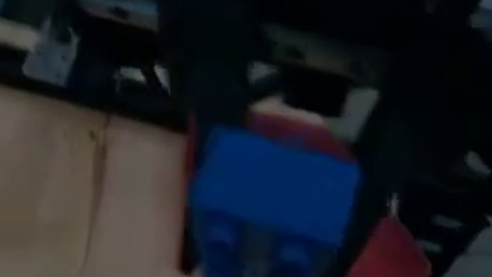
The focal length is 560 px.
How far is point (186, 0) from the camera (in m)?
0.156
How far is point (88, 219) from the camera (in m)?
0.510
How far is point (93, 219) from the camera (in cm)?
51.2
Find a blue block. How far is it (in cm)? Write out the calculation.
Pixel: (274, 190)
Opposite edges: (190, 205), (337, 246)
Apparent size = √((337 − 190)² + (246 − 205)²) = 153 px
True size ≈ 3.1 cm
Depth = focal length × true size ÷ apparent size = 560 × 3.1 ÷ 153 = 11.3 cm
